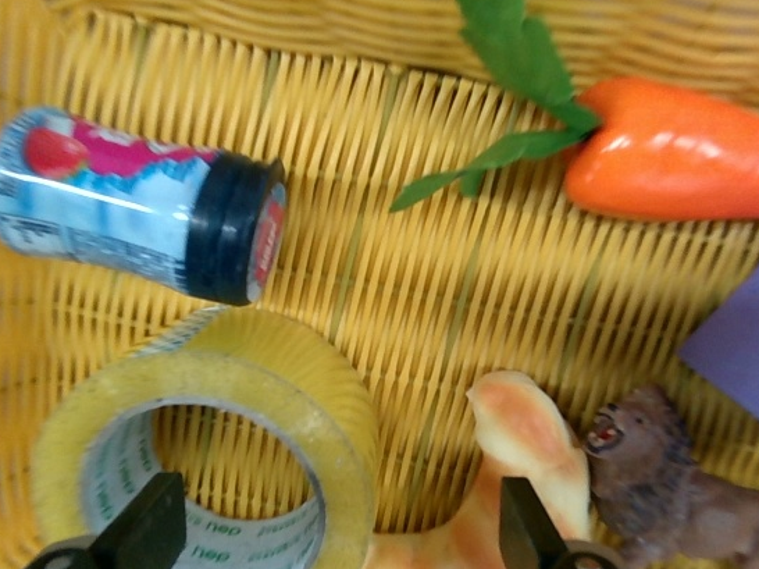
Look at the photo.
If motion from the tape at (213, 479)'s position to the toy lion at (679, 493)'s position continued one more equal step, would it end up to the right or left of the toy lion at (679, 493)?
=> right
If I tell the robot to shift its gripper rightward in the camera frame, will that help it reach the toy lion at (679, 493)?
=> yes
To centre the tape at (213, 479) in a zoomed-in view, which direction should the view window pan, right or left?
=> left
